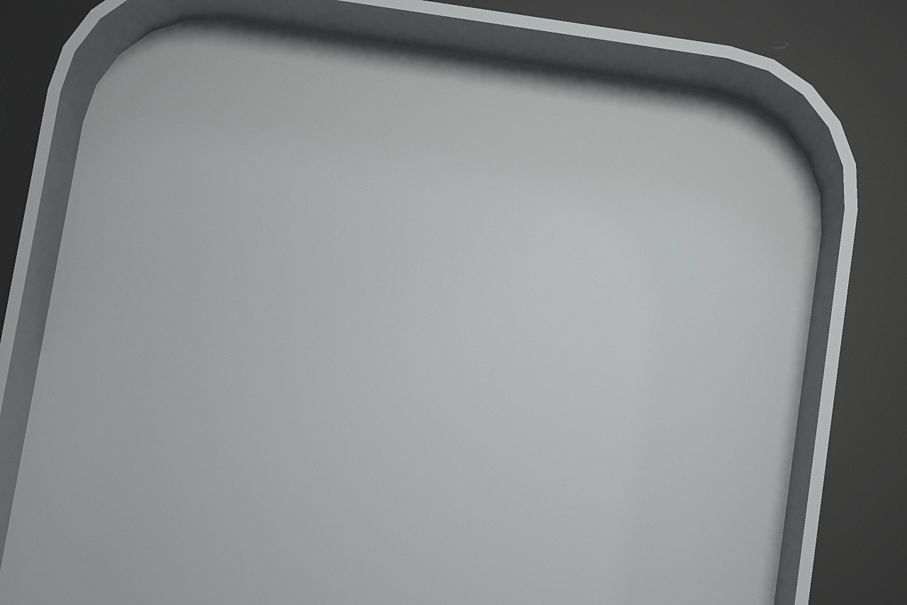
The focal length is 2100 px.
<question>I'd like the distance from the camera to pixel (527, 222).</question>
<answer>Approximately 0.529 metres</answer>
<question>How far back from the lens is pixel (659, 454)?</question>
<answer>Approximately 0.520 metres</answer>
<question>Estimate how far from the lens pixel (3, 566) is.</question>
<answer>Approximately 0.515 metres</answer>
<question>Not the pixel distance, the real one: how far is pixel (184, 57) from pixel (3, 566)?</question>
<answer>Approximately 0.135 metres</answer>
<question>Pixel (527, 222) from pixel (417, 484), distance?</question>
<answer>Approximately 0.071 metres</answer>
<question>Is pixel (417, 484) at less than 1 metre from the camera? Yes or no?</question>
<answer>Yes</answer>
<question>Quick one: depth of pixel (646, 193)?</question>
<answer>Approximately 0.530 metres</answer>
